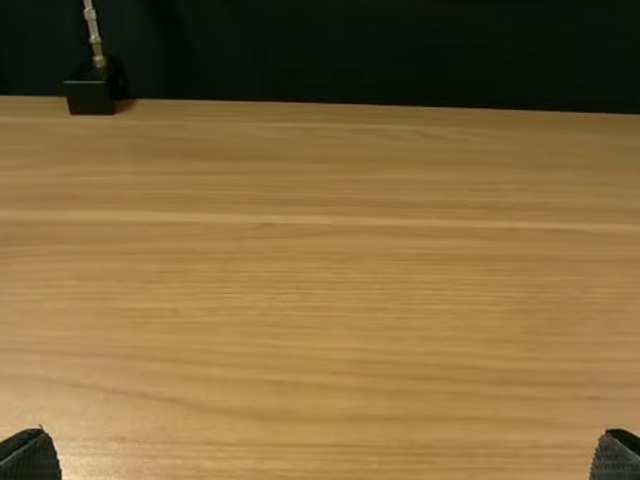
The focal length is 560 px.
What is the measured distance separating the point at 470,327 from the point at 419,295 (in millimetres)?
40

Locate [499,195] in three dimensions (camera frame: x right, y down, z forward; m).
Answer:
(0.147, -0.037, 0.456)

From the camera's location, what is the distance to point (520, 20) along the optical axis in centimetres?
64.2

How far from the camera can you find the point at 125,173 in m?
0.47

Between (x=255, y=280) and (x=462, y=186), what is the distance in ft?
0.68

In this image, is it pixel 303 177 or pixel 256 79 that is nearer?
pixel 303 177

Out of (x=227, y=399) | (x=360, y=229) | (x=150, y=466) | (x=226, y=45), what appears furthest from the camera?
(x=226, y=45)

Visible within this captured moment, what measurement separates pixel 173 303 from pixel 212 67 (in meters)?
0.45

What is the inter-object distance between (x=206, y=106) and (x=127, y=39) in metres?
0.19

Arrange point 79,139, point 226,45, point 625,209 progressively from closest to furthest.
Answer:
point 625,209, point 79,139, point 226,45

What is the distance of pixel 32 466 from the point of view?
0.09 m

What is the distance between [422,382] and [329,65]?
0.49 meters

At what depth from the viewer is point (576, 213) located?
435 mm

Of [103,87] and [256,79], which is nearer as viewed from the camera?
[103,87]

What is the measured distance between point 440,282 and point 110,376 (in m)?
0.21

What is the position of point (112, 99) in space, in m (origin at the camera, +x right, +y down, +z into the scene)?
(-0.211, -0.143, 0.567)

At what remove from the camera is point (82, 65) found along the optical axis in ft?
1.95

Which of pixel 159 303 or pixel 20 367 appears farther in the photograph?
pixel 159 303

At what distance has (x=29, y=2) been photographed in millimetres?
666

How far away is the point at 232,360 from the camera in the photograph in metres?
0.30

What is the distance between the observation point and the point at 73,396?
278mm

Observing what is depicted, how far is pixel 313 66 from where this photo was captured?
690mm

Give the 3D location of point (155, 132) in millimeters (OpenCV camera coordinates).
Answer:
(-159, -104, 539)
